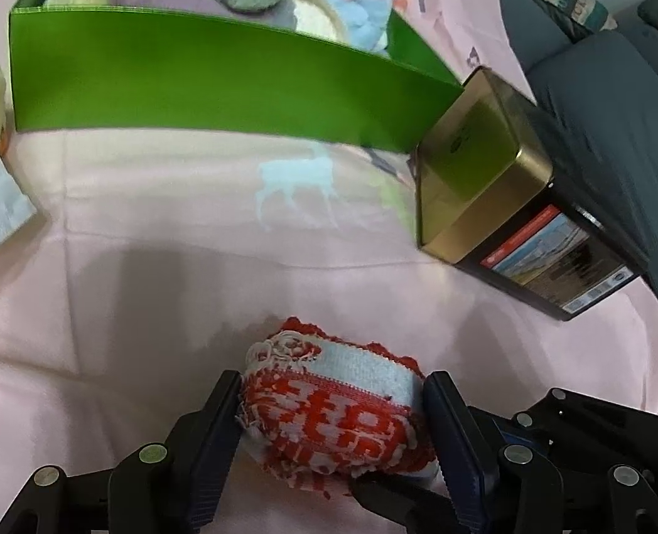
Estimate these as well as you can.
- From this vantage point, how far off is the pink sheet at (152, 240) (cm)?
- 15.3 centimeters.
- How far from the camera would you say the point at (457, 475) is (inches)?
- 3.1 inches.
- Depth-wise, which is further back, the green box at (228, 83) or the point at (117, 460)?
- The green box at (228, 83).
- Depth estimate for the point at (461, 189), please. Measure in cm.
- 20.5 centimeters.
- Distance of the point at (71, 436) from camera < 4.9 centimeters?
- No.
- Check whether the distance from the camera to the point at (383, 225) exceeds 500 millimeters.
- No.
